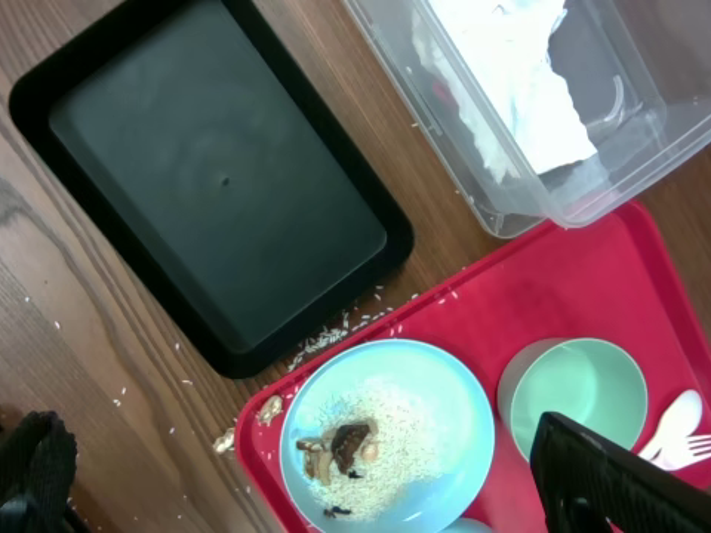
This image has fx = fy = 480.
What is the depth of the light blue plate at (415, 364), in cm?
42.3
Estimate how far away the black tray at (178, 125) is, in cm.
39.6
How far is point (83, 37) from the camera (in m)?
0.374
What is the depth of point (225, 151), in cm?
39.4
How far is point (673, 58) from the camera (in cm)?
37.4
